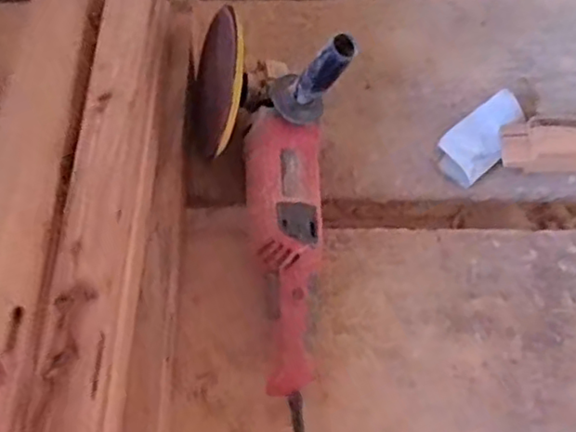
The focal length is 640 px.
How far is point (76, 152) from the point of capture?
0.62 meters

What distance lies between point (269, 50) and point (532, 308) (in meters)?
0.46

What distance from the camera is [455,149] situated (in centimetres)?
80.9

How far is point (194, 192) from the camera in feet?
2.61

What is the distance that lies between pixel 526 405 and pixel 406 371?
0.436 feet

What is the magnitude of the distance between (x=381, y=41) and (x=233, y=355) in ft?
1.51

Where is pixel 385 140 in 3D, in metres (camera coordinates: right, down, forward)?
(0.124, -0.096, 0.822)

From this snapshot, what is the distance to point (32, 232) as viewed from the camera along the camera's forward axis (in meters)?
0.58

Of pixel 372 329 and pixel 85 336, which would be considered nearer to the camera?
pixel 85 336

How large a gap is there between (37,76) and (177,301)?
28.9cm

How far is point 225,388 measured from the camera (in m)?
0.72

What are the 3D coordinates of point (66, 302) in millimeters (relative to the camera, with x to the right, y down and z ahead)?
(-202, 79, 579)

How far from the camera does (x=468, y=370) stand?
72.0 cm

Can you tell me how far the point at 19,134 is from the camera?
0.59 m

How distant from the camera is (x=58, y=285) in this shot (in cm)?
58.0

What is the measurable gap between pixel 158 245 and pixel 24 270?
176mm

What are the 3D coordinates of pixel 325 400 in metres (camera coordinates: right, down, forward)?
(0.041, 0.202, 0.699)

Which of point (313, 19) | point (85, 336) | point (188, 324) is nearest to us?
point (85, 336)

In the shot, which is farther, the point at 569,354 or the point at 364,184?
the point at 364,184

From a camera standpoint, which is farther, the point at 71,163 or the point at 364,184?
the point at 364,184

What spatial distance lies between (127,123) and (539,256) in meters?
0.49

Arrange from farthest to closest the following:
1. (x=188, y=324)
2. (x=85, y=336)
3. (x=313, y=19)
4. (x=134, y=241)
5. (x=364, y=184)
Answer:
(x=313, y=19) > (x=364, y=184) > (x=188, y=324) > (x=134, y=241) > (x=85, y=336)

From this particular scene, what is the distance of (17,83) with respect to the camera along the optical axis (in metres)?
0.60
